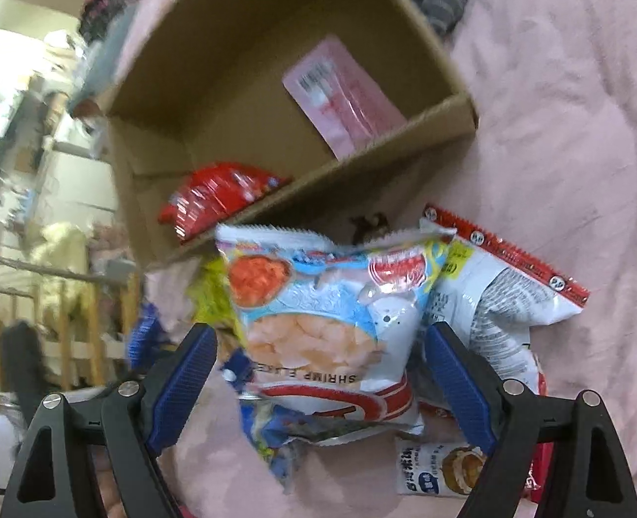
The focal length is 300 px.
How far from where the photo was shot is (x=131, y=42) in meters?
0.410

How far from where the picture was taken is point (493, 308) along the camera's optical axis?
0.330ft

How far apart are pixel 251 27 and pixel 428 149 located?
0.631 ft

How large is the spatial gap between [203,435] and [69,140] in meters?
2.803

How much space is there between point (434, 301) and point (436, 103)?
0.421 feet

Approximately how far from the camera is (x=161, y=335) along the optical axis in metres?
0.236

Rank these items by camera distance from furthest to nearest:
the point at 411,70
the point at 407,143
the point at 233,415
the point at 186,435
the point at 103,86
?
1. the point at 103,86
2. the point at 186,435
3. the point at 233,415
4. the point at 411,70
5. the point at 407,143

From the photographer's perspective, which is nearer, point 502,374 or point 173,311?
point 502,374

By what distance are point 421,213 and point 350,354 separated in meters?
0.103

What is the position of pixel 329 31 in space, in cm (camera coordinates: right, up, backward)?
(0.8, 17.9, -19.0)

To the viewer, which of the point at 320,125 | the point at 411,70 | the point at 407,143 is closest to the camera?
the point at 407,143

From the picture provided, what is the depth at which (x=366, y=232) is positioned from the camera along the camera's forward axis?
0.184m

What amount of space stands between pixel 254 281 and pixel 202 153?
9.06 inches

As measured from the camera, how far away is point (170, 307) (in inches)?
13.54

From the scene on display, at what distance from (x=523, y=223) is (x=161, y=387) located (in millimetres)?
175

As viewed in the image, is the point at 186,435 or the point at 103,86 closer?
the point at 186,435

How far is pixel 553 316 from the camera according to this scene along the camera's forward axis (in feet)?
0.314

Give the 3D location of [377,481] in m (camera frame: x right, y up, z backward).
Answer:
(0.038, -0.146, -0.157)

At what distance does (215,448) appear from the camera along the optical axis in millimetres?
248

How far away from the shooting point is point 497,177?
146 mm

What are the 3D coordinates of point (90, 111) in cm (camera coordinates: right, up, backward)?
(-44.3, 27.7, -40.9)

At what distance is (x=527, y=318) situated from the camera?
0.098m

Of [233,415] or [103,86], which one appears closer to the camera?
[233,415]
